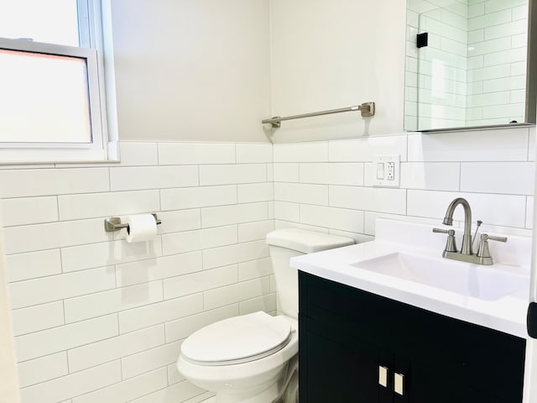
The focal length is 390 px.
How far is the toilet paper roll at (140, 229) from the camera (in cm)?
153.4
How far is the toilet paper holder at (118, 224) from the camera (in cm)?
153.9
